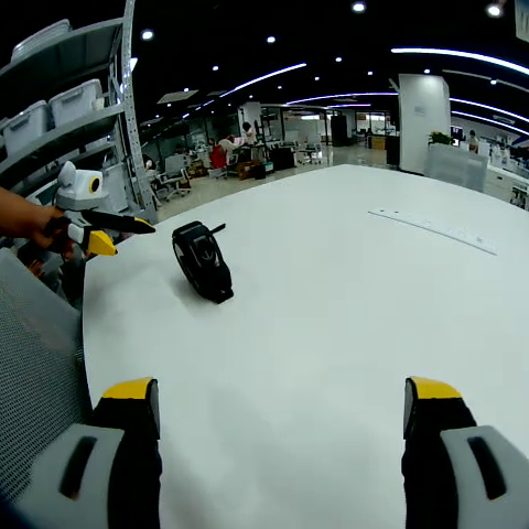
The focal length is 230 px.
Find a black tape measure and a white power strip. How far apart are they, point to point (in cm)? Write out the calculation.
Black tape measure: pixel (195, 247), depth ≈ 25.8 cm
White power strip: pixel (410, 219), depth ≈ 43.8 cm
Difference in the image plane ≈ 38.4 cm
Depth difference = 43.8 − 25.8 = 18.0 cm
Total distance = √(difference in the image plane² + depth difference²) = √(38.4² + 18.0²) = 42.4 cm
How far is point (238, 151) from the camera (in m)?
4.43
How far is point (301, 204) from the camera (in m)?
0.56
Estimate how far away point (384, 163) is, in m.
4.96
